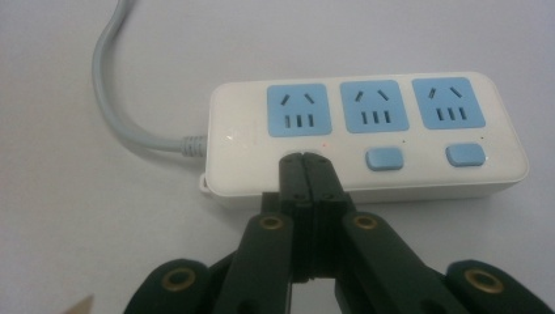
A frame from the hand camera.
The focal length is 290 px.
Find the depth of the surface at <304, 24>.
Around 8.8 inches.
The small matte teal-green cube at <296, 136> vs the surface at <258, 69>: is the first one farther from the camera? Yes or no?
I don't see any small matte teal-green cube in this image.
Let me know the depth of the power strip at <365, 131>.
I'd estimate 6.0 inches.
